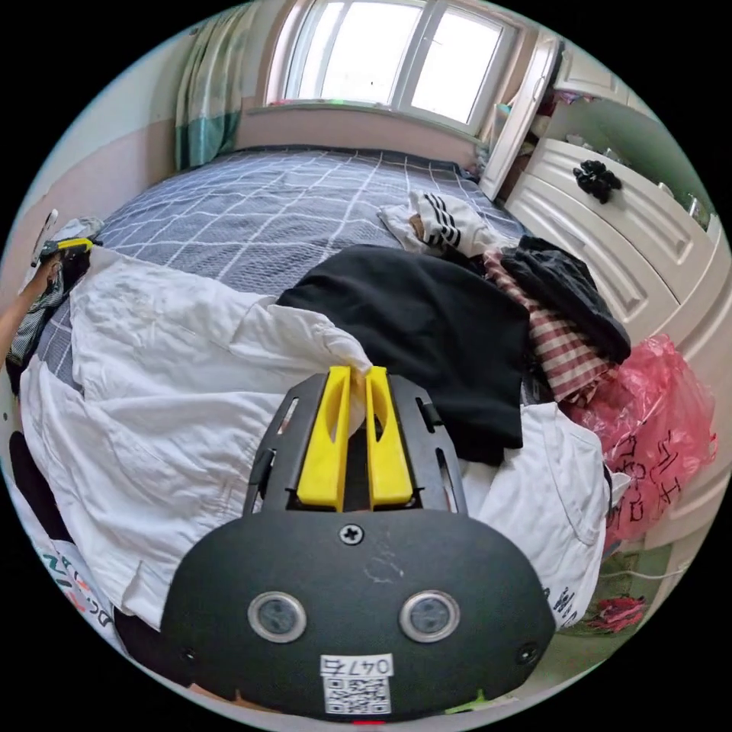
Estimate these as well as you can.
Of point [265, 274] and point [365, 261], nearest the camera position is point [365, 261].
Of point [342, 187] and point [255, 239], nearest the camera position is point [255, 239].
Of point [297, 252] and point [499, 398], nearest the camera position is point [499, 398].
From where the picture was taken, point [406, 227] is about 49 cm away.
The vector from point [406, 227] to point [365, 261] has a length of 30 cm.
